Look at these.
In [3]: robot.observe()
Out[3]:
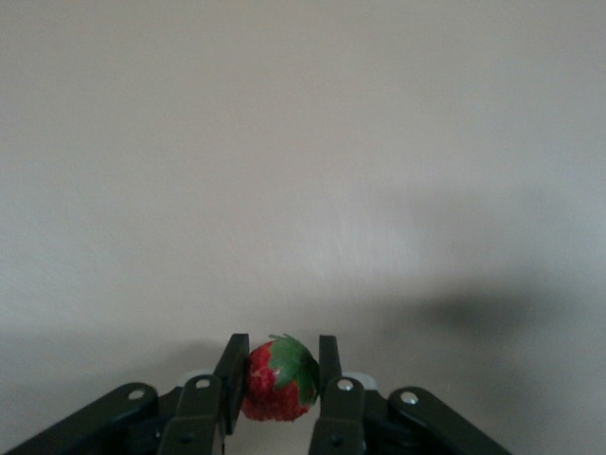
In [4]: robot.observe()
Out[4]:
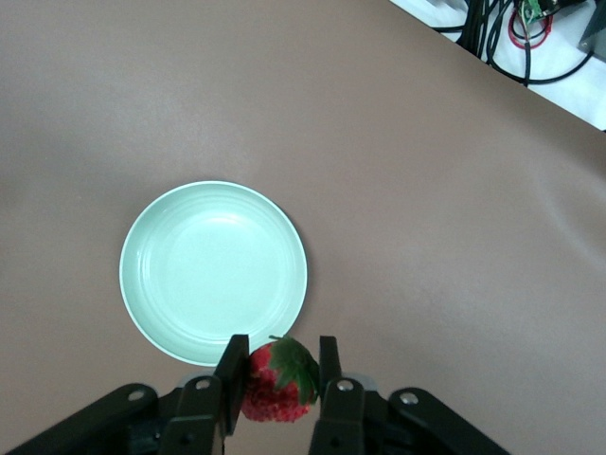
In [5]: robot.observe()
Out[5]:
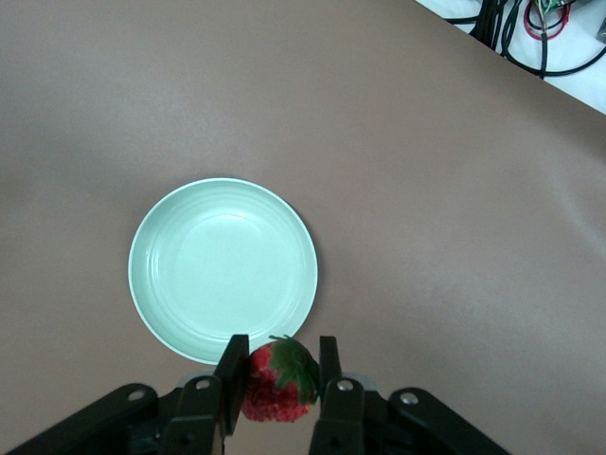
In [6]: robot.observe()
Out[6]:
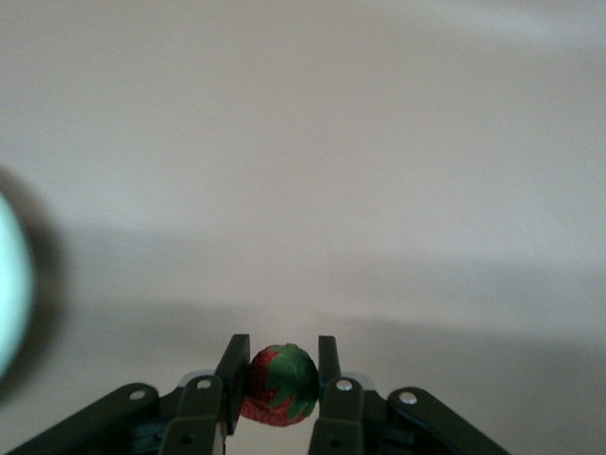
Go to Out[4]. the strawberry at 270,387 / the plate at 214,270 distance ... 28.8 cm
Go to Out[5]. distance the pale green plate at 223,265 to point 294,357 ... 27.6 cm
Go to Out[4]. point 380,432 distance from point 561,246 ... 42.4 cm
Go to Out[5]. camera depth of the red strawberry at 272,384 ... 13.4 cm
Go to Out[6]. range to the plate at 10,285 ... 24.2 cm
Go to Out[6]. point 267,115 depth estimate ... 26.6 cm
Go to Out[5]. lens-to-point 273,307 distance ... 40.4 cm
